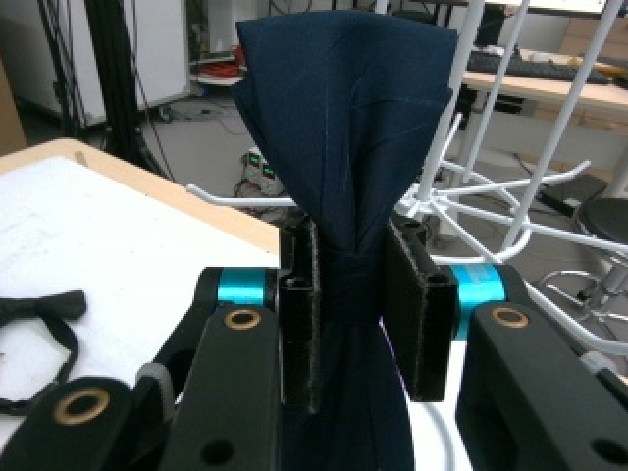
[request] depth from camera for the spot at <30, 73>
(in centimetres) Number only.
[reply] 199.3
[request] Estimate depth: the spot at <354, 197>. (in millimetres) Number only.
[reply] 95
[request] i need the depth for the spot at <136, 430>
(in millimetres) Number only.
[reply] 56
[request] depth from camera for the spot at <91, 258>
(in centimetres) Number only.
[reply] 45.0
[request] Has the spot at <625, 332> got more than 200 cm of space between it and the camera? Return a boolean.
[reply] False
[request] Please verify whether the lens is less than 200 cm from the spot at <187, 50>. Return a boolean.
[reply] False
